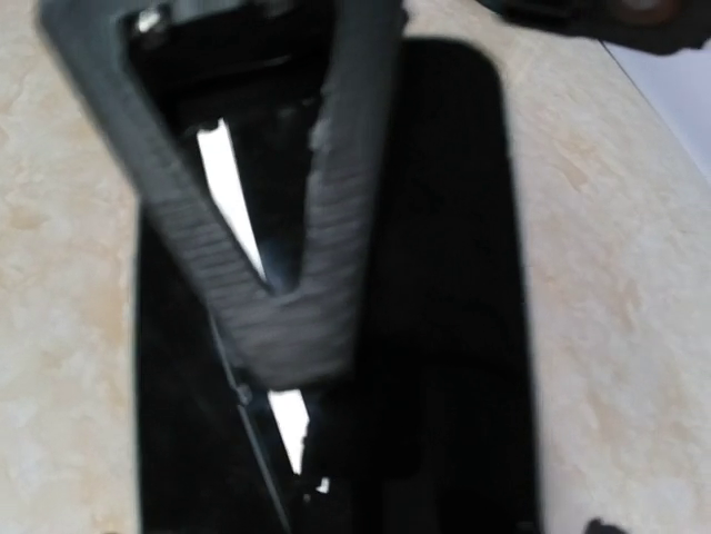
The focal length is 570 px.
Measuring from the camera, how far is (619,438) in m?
0.283

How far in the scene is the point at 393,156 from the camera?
98mm

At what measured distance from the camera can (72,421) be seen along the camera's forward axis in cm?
20.7

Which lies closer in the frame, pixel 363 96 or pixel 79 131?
pixel 363 96

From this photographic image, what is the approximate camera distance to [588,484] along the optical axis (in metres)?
0.260

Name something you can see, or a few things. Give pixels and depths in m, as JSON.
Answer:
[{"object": "blurred black slab", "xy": [444, 278], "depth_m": 0.095}]

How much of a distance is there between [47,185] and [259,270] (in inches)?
9.09

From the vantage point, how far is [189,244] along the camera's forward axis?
8.7cm

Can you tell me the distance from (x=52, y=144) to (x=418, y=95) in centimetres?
25.5

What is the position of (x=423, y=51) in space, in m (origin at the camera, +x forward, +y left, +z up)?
(0.102, -0.014, 0.040)

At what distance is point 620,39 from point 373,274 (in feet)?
0.289

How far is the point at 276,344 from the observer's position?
0.087 m

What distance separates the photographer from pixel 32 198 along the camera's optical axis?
25.9cm

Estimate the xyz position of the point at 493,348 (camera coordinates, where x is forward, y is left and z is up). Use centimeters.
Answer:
(9.2, -2.4, -1.4)

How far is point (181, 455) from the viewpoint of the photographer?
0.298ft

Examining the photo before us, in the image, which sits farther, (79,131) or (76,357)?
(79,131)

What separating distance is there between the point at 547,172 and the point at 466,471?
0.359 meters
